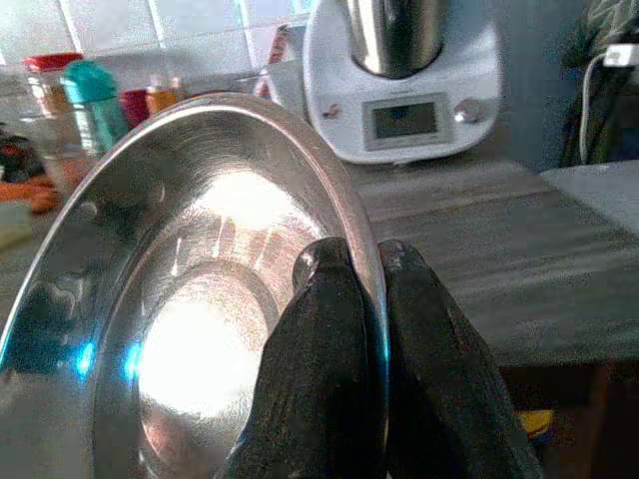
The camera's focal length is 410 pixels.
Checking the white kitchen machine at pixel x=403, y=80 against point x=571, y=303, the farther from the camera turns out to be the white kitchen machine at pixel x=403, y=80.
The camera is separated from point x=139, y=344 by 16.3 centimetres.
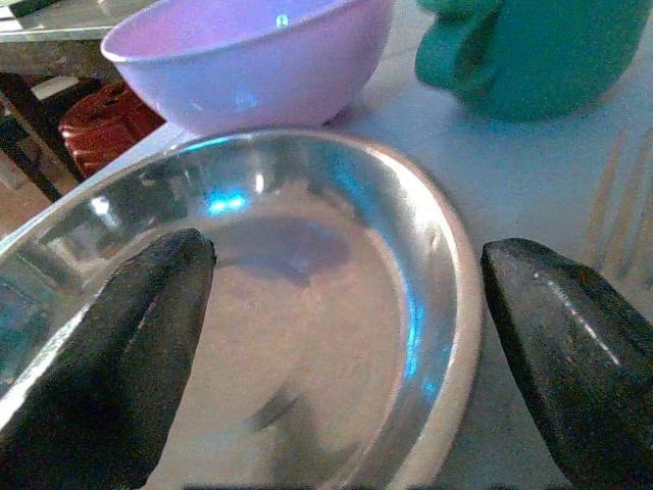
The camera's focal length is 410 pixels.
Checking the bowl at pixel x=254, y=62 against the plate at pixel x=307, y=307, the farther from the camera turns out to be the bowl.
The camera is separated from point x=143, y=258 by 8.0 centimetres.
